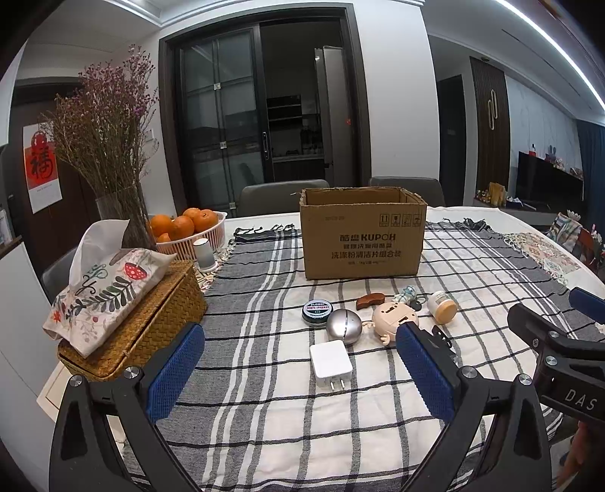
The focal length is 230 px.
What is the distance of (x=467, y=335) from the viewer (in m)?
0.275

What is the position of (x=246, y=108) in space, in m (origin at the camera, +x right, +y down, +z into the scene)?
(-0.400, -1.116, 1.450)

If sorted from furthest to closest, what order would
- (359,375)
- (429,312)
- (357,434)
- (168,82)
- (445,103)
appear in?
(445,103) > (168,82) > (429,312) > (359,375) > (357,434)

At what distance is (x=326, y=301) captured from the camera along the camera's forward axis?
0.368m

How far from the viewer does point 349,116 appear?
157.4 centimetres

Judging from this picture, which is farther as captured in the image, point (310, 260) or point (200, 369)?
point (310, 260)

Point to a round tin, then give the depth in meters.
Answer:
(317, 308), 0.355 meters

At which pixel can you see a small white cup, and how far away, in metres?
[202,254], 0.510 metres

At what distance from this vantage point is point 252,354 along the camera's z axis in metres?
0.303

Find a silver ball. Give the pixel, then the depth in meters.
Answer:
(343, 326), 0.303 meters

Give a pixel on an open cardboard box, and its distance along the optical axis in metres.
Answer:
(362, 234), 0.397 metres

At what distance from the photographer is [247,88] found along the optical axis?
54.04 inches

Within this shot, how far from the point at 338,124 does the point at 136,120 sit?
1.626 meters

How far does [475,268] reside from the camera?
1.393ft

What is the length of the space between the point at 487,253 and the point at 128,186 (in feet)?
2.883

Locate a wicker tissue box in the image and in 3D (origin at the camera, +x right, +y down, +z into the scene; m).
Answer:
(132,322), at (-0.215, 0.083, 0.234)

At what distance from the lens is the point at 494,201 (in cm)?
200.4

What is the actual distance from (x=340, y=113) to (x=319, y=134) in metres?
1.748

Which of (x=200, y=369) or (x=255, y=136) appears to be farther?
(x=255, y=136)

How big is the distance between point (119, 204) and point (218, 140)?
57.90 inches

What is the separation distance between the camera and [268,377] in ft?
0.878

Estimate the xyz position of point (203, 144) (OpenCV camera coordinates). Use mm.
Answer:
(-768, -898, 1581)

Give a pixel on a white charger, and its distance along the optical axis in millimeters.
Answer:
(331,361), 259 millimeters
